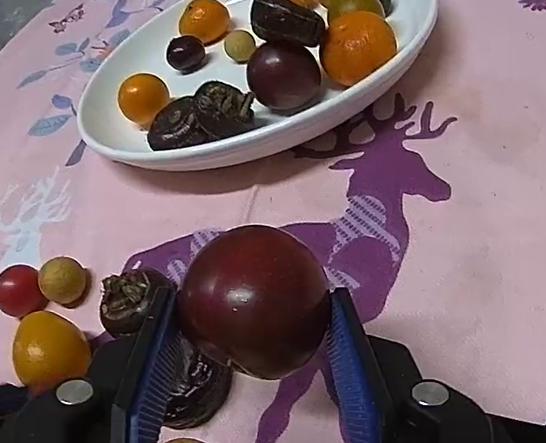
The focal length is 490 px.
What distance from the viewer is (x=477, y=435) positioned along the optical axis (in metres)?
0.067

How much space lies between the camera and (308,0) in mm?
348

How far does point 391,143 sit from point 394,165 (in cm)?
1.6

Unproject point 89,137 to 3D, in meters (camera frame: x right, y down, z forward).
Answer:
(-0.111, -0.050, 0.278)

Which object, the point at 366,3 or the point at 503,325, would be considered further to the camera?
the point at 366,3

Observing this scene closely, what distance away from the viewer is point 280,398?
6.80 inches

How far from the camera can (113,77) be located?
0.357 meters

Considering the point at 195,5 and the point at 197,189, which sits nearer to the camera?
the point at 197,189

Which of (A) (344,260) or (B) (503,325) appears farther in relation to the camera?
(A) (344,260)

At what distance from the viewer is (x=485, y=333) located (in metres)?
0.160

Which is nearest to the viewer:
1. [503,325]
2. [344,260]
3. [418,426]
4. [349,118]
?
[418,426]

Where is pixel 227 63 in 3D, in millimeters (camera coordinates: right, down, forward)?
(-33, -116, 345)

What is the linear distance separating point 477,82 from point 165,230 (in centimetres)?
18.7

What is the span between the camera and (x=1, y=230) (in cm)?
31.7

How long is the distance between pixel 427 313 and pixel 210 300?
97mm

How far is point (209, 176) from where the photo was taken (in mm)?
266

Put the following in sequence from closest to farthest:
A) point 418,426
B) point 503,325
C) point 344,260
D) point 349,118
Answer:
point 418,426 < point 503,325 < point 344,260 < point 349,118

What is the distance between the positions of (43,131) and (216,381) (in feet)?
1.052

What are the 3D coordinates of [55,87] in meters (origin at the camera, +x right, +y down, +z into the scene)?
(-0.220, -0.133, 0.445)

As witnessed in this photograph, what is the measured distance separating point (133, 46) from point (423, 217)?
291mm

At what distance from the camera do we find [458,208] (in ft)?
0.650

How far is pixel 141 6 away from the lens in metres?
0.509

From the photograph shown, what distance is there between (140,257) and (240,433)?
112 millimetres
